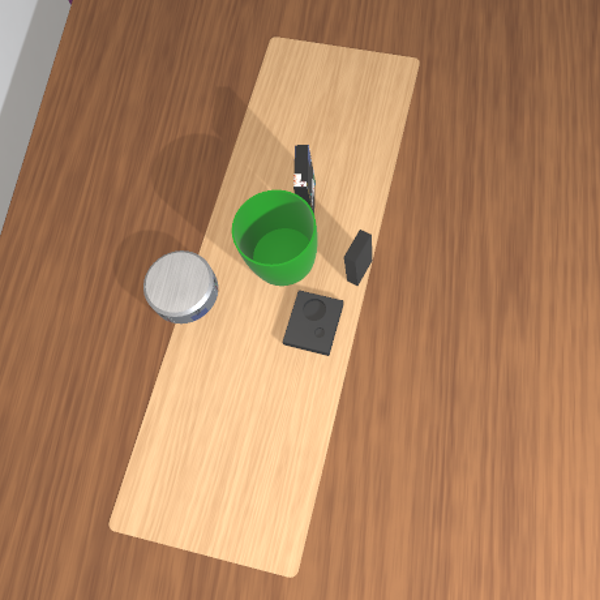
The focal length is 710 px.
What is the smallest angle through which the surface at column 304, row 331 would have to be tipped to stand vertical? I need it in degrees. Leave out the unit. 90
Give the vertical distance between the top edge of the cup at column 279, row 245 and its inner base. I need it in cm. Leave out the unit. 8.2
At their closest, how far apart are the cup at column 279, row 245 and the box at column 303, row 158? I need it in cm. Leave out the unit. 0.5
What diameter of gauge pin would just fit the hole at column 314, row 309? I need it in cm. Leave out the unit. 2.8
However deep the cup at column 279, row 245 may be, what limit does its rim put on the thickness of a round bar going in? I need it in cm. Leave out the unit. 9.2
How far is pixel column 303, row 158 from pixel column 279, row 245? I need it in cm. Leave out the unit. 11.9
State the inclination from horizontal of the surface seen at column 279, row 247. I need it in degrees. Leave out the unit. 0
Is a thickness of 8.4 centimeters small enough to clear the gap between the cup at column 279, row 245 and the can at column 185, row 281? No.
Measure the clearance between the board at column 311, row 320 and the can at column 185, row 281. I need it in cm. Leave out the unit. 9.6
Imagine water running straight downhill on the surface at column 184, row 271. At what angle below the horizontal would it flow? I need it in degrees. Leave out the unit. 0
